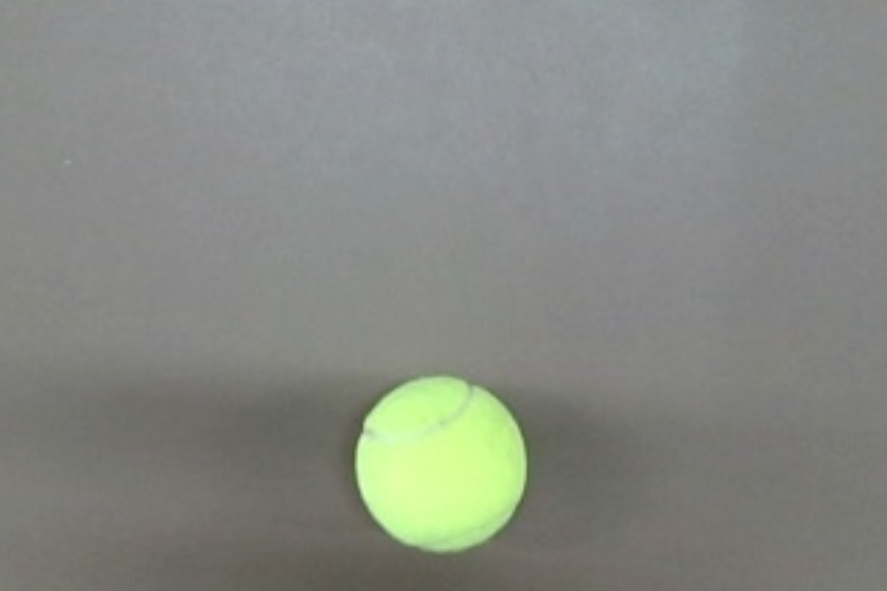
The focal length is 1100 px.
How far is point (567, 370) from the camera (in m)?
0.441
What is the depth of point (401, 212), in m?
0.436
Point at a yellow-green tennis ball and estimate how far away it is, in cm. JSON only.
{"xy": [440, 451], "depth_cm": 40.3}
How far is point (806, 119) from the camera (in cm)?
42.6
